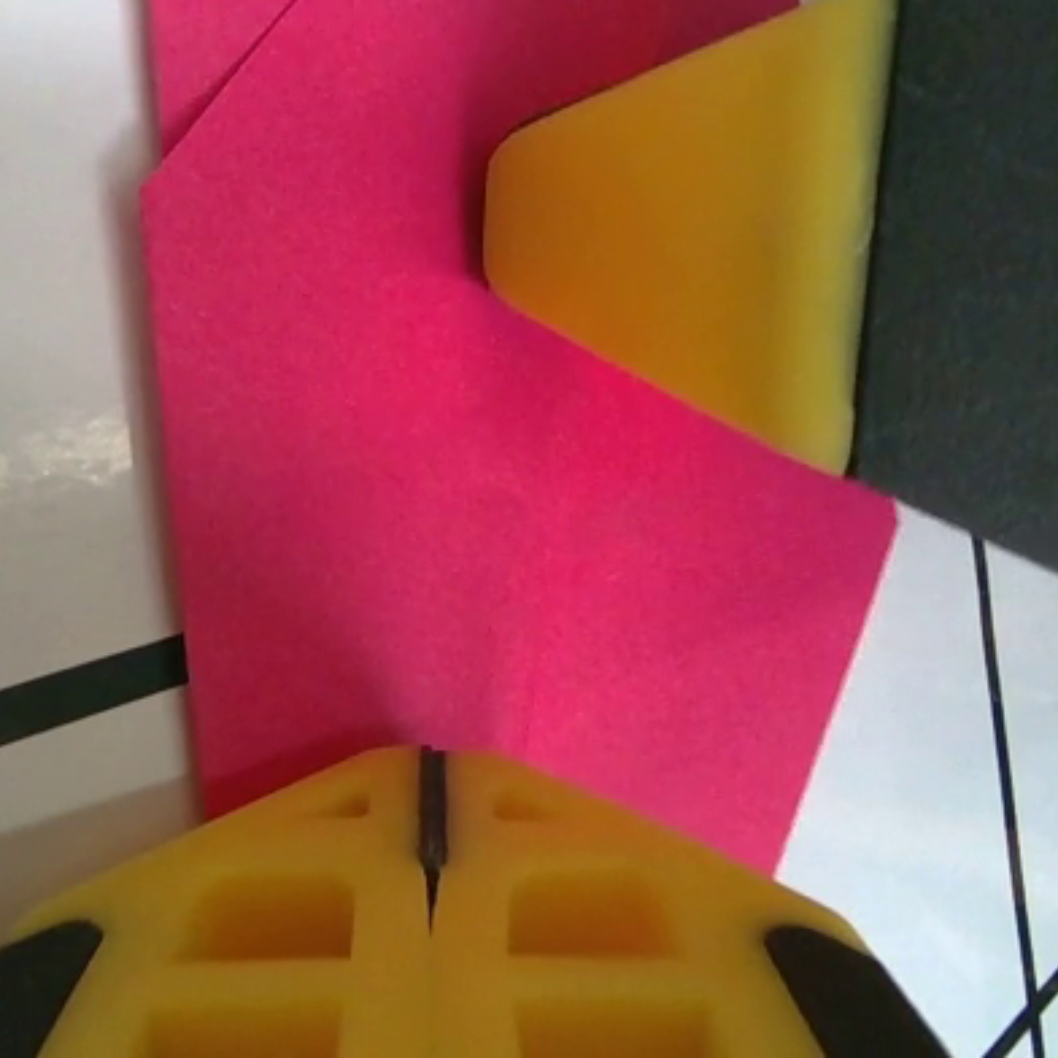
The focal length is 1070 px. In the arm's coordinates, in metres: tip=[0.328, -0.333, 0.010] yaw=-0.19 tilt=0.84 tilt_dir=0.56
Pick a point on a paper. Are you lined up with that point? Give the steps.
Paper: pixel (460, 538)
Spot straight below the gripper: (406, 796)
Gap right in the picture ≈ 0.006 m
Gap up in the picture ≈ 0.023 m
Picture right, in the arm's axes = (cos(yaw), sin(yaw)) = (cos(-0.19), sin(-0.19)) = (0.982, -0.189)
Picture up, in the arm's axes = (-sin(yaw), cos(yaw)) = (0.189, 0.982)
Move = gap right · picture right + gap up · picture up = 0.006 · (0.982, -0.189) + 0.023 · (0.189, 0.982) = (0.010, 0.021) m
New position = tip + move = (0.328, -0.333) + (0.010, 0.021) = (0.338, -0.312) m
Length of the move = √(0.010² + 0.021²) = 0.023 m
Lined up (within 0.02 m)? 0.023 ≥ 0.02, so no
